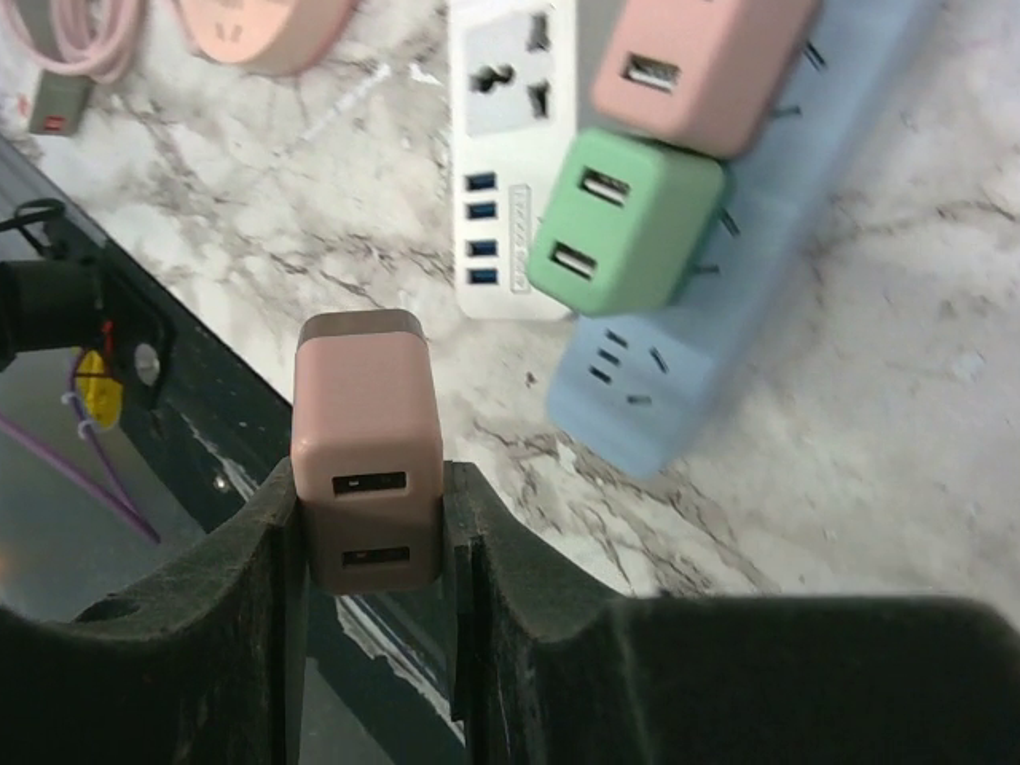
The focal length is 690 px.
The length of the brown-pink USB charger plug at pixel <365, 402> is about 53 millimeters.
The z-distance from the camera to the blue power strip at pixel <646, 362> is 202 millimeters.
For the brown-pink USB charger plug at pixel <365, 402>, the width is 25 millimeters.
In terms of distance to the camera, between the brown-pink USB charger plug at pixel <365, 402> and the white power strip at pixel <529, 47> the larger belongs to the white power strip.
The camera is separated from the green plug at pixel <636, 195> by 150 millimeters.
